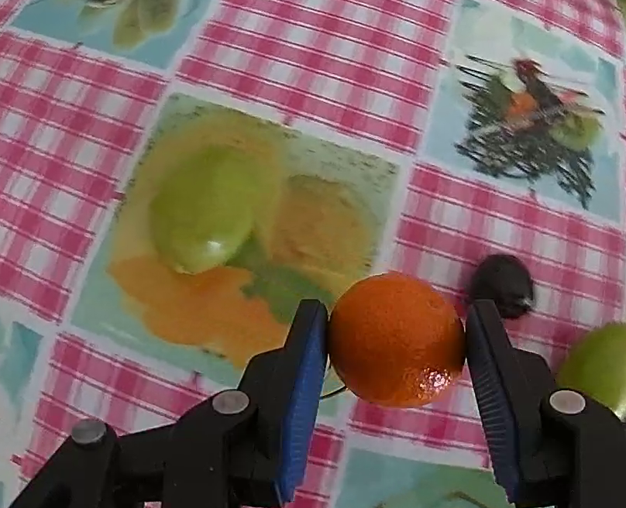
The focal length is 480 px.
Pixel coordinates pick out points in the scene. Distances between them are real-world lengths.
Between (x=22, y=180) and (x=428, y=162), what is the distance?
0.624ft

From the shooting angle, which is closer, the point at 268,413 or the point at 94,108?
the point at 268,413

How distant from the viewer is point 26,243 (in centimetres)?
18.2

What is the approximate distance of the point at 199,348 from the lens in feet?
0.590

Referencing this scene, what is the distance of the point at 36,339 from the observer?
17.3 centimetres

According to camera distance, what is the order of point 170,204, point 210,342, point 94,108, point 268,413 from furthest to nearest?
point 94,108, point 210,342, point 170,204, point 268,413

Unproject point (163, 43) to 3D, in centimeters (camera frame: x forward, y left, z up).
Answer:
(21.4, 7.9, 10.1)

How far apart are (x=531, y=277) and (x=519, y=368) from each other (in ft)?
0.349

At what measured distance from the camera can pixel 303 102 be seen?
0.213 m

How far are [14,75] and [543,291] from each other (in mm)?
285

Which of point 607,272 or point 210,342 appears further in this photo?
point 607,272

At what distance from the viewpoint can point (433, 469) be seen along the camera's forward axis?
174mm

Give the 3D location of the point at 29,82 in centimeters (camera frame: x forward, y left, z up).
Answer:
(20.2, 14.9, 8.0)

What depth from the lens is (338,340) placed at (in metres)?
0.117

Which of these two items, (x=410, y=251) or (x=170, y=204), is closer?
(x=170, y=204)

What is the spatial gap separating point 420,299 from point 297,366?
38 mm

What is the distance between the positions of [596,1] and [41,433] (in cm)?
41.1

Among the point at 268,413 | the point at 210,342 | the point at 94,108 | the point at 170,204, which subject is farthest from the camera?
the point at 94,108

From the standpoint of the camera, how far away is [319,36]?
22.4cm

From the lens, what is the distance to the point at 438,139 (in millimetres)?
214

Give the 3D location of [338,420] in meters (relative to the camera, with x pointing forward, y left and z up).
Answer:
(0.177, -0.008, -0.065)

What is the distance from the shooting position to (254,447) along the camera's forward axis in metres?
0.079

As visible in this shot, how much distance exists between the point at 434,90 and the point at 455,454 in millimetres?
170
